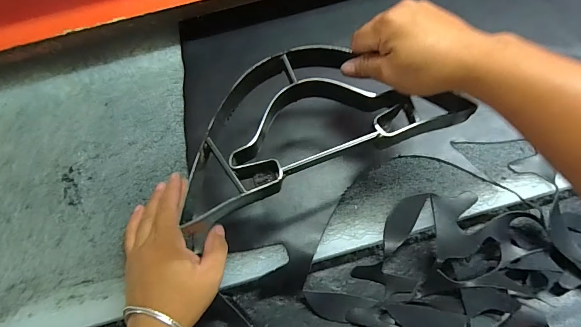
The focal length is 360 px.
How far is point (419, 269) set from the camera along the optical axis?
0.405 m

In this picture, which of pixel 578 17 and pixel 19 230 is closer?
pixel 19 230

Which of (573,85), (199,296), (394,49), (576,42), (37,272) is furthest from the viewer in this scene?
(576,42)

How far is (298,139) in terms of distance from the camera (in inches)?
17.09

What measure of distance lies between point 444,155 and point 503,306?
16.6 cm

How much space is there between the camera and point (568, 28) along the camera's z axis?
1.520 feet

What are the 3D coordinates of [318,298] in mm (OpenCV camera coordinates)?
(30, 146, 395)

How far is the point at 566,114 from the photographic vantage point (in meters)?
0.239

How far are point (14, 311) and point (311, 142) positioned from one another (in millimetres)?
356

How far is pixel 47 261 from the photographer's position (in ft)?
1.245

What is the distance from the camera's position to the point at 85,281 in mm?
374

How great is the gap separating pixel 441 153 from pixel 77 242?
16.25 inches

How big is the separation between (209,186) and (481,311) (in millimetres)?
313

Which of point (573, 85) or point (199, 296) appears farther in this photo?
point (199, 296)

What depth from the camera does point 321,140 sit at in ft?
1.458

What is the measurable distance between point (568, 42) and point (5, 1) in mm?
651

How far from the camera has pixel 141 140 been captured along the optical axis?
0.427m

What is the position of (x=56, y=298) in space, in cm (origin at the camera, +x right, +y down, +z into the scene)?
(-23.5, 13.6, 36.5)

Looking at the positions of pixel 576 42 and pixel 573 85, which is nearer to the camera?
pixel 573 85

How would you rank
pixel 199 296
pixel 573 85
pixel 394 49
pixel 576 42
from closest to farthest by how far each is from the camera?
pixel 573 85 < pixel 394 49 < pixel 199 296 < pixel 576 42

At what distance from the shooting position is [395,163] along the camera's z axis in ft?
1.350

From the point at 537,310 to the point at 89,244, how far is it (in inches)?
18.59

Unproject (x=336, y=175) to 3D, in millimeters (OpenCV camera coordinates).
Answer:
(51, 14, 411)
